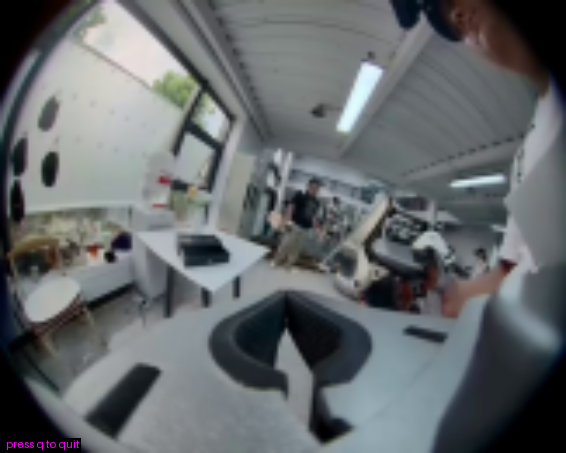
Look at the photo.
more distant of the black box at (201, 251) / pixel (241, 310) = the black box at (201, 251)
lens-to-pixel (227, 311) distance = 7.3 centimetres
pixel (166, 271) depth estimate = 71.7 centimetres
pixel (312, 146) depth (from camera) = 307.1 centimetres
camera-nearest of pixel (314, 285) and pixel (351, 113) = pixel (351, 113)
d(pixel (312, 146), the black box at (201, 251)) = 344.5 centimetres
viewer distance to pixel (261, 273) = 219.1 centimetres
